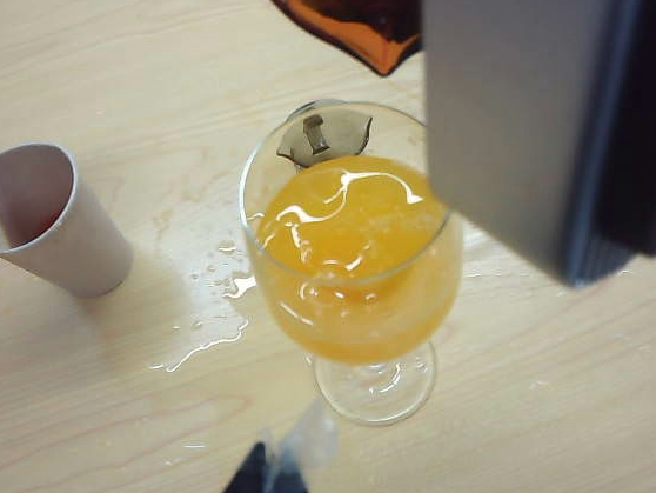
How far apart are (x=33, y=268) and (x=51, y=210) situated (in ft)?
0.21

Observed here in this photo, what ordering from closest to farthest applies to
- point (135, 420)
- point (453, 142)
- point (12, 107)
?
point (453, 142)
point (135, 420)
point (12, 107)

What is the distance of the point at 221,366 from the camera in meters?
0.34

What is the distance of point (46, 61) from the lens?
1.651 feet

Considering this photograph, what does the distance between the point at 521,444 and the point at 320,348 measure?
181mm

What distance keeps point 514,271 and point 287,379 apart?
16.3cm

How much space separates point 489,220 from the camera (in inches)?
2.56

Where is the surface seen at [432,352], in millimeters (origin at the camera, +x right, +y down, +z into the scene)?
(65, 66, 332)

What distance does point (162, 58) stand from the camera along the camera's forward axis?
486 mm

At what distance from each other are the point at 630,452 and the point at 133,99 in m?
0.45

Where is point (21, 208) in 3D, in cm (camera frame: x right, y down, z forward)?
(-20.3, -2.5, 35.3)

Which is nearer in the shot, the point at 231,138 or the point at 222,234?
the point at 222,234

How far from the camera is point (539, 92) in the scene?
0.05m

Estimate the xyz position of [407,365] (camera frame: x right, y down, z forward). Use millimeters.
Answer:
(49, 73, 329)

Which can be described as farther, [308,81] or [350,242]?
[308,81]

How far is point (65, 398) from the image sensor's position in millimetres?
348

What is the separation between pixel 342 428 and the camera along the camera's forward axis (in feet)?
1.04

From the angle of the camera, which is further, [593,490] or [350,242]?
[593,490]

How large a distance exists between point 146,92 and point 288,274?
360mm

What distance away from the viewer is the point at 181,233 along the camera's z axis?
39.6 cm

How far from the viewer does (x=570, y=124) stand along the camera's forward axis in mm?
50

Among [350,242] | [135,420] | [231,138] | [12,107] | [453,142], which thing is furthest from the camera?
[12,107]

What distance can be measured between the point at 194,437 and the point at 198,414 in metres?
0.01
